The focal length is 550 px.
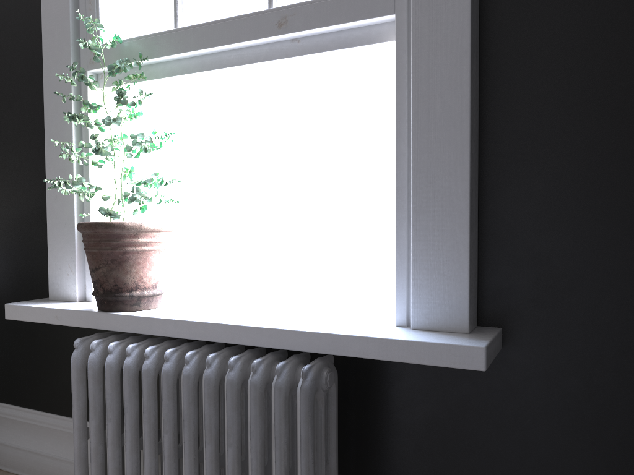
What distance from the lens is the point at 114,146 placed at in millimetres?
2128

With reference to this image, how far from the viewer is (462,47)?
5.28ft

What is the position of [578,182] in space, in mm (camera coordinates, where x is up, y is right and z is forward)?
(195, 768, 1613)

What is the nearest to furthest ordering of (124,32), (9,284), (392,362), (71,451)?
(392,362)
(124,32)
(71,451)
(9,284)

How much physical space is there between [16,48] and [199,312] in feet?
5.62

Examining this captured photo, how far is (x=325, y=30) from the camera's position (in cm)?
186

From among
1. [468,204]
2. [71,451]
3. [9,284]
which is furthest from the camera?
[9,284]

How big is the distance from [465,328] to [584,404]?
1.37 feet

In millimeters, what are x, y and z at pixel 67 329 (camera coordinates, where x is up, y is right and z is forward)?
(-385, -1187, 2608)

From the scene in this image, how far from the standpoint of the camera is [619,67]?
1555 millimetres

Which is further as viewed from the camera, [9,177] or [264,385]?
[9,177]

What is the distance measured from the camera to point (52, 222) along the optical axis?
2.42m

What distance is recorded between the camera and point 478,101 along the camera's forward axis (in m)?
1.72

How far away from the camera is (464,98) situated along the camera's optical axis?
1.61 m

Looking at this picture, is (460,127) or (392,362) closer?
(460,127)

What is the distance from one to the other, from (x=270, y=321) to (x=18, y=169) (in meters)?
1.70

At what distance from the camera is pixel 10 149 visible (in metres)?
2.74

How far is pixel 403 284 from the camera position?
175 centimetres

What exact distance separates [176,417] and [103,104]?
4.59 ft

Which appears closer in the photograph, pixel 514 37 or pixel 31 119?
pixel 514 37

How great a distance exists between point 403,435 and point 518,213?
84 centimetres

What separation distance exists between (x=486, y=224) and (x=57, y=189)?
5.93ft

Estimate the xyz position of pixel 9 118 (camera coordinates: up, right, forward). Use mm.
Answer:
(648, -1530, 2732)
